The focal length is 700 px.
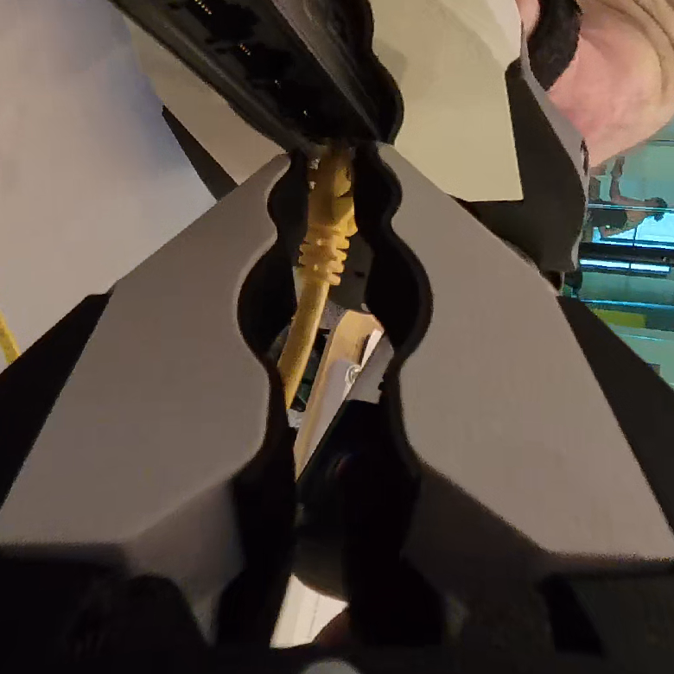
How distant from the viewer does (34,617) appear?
0.206 ft

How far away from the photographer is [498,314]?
0.092m

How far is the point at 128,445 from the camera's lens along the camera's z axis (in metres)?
0.076

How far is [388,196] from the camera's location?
11.5cm

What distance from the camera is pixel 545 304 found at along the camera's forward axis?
0.309 feet

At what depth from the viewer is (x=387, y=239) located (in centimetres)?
10.5
